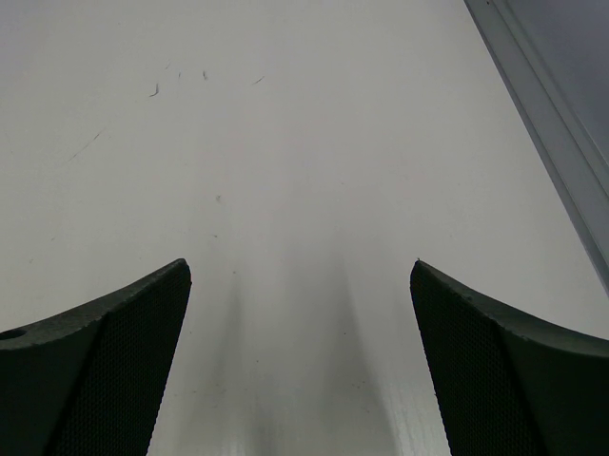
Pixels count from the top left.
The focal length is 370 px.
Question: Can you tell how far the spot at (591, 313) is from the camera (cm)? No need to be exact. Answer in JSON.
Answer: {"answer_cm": 22}

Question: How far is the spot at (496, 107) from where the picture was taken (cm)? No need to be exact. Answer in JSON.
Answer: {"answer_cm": 30}

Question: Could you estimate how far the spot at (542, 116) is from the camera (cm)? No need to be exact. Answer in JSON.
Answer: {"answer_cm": 31}

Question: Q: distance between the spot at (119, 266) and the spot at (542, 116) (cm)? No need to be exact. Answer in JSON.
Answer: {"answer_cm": 35}

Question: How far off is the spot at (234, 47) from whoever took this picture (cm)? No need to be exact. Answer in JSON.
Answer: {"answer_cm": 33}

